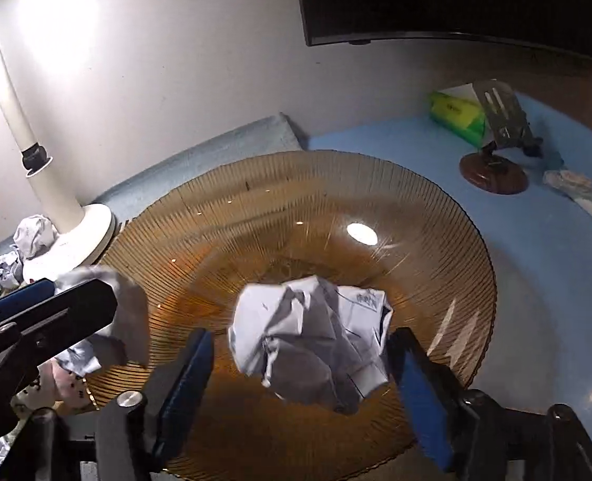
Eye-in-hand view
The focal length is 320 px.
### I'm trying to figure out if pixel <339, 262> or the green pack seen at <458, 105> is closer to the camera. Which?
Pixel <339, 262>

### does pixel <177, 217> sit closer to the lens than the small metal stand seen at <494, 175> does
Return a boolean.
True

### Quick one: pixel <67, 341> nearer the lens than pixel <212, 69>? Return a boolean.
True

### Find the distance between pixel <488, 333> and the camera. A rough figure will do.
13 cm

